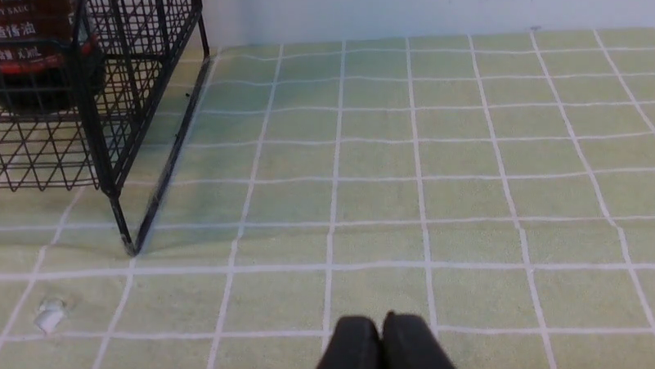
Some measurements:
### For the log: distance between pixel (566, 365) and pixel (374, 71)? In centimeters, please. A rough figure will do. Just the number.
28

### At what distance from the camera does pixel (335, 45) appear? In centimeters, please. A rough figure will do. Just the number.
57

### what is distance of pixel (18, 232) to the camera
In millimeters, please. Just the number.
379

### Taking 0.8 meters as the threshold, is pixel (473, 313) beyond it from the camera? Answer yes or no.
No

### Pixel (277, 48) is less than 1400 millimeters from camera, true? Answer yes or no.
Yes

